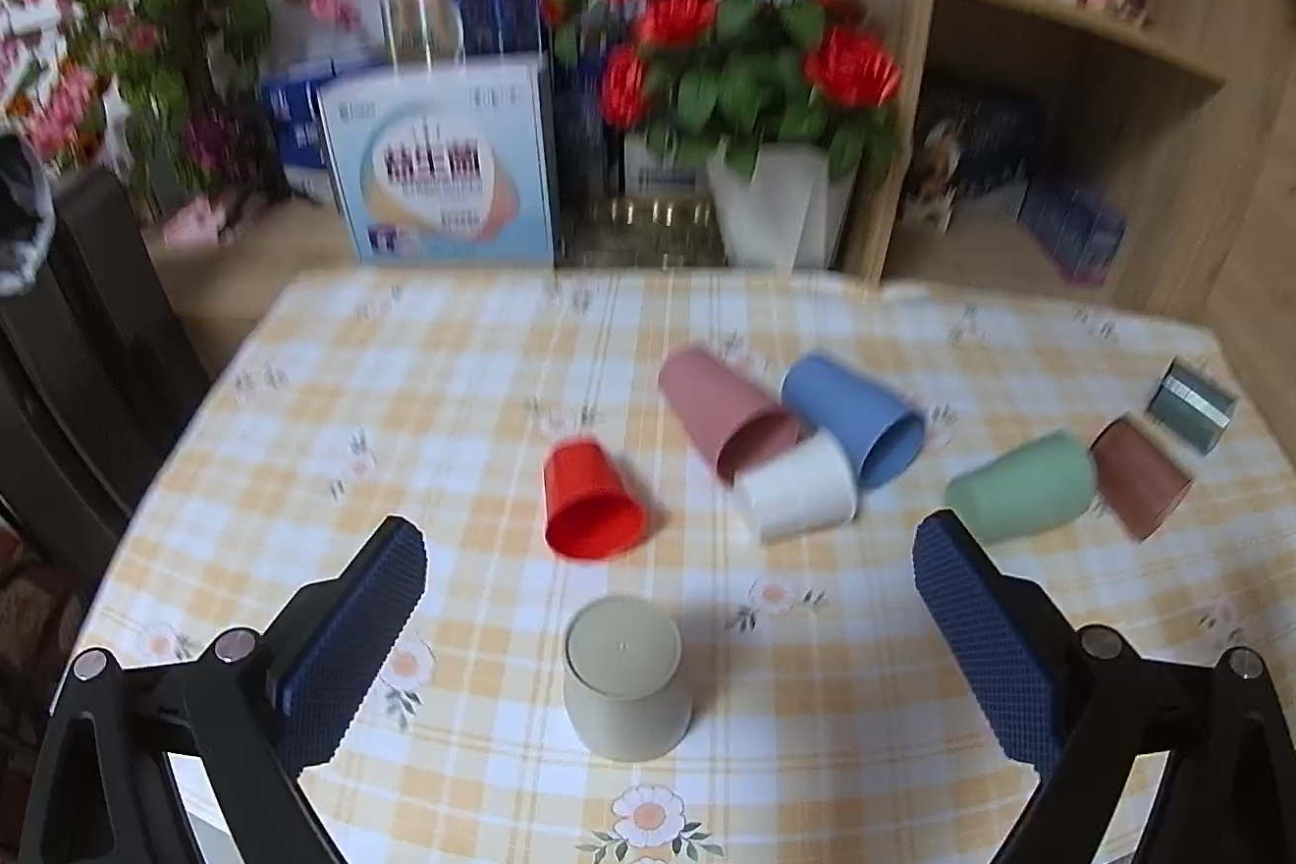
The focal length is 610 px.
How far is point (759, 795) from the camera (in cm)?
26.1
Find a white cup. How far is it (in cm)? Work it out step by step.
Location: (803, 491)
Edges: (746, 522), (851, 467)
Apparent size = sqrt((851 - 746)^2 + (522 - 467)^2) = 119 px
Actual size: about 7.7 cm
Depth = focal length * actual size / apparent size = 610 * 7.7 / 119 = 39.5 cm
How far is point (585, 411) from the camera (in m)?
0.493
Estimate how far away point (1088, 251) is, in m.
0.680
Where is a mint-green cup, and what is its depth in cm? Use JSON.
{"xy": [1038, 487], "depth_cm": 35.8}
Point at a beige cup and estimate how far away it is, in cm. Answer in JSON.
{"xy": [628, 699], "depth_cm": 22.1}
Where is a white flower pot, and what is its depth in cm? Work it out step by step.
Location: (781, 221)
Edges: (717, 208), (846, 208)
Apparent size = 846 - 717 = 129 px
Actual size: about 13.6 cm
Depth = focal length * actual size / apparent size = 610 * 13.6 / 129 = 64.3 cm
